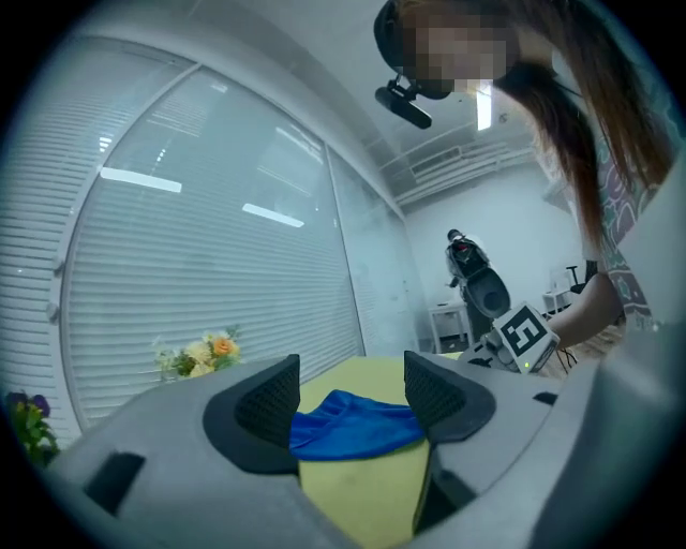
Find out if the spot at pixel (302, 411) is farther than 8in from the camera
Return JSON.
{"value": true}

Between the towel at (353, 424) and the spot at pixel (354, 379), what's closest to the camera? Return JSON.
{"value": "towel at (353, 424)"}

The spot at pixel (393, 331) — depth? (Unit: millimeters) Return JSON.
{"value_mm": 1222}

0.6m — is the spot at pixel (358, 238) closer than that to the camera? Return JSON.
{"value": false}

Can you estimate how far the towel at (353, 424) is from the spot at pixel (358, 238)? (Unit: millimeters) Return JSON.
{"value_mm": 1055}

